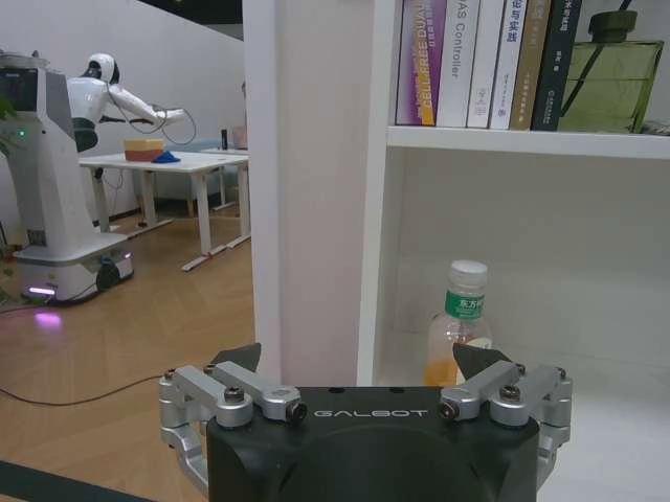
> What depth does the camera see pixel (310, 214) at? Round it.
about 71 centimetres
> I want to know how far pixel (630, 93) is from pixel (616, 31). Round it.
about 6 centimetres
> What's the camera-distance offset of pixel (296, 347) beyond pixel (520, 144)? Round it.
about 43 centimetres
> Work out how far pixel (296, 347) is from pixel (310, 214). Round it.
about 27 centimetres
